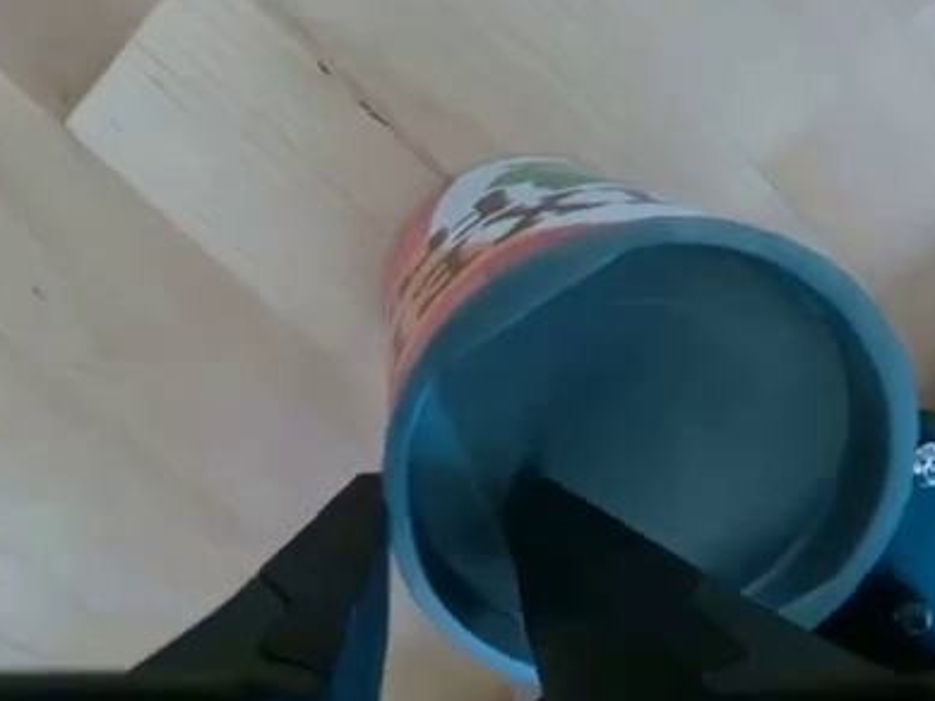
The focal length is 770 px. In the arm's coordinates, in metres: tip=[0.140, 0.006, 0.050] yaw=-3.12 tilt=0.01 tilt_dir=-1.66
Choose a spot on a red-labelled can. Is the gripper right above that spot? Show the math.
Red-labelled can: at (659, 397)
Spot straight below the gripper: (463, 494)
Error right in the picture ≈ 0.024 m
Error up in the picture ≈ 0.016 m
Picture right, in the arm's axes = (cos(yaw), sin(yaw)) = (cos(-3.12), sin(-3.12)) = (-1.000, -0.022)
Picture up, in the arm's axes = (-sin(yaw), cos(yaw)) = (0.022, -1.000)
Move = error right × picture right + error up × picture up = 0.024 × (-1.000, -0.022) + 0.016 × (0.022, -1.000) = (-0.024, -0.017) m
New position = tip + move = (0.140, 0.006) + (-0.024, -0.017) = (0.116, -0.011) m
Length of the move = √((-0.024)² + (-0.017)²) = 0.029 m
Lined up (within 0.02 m)? 0.029 ≥ 0.02, so no
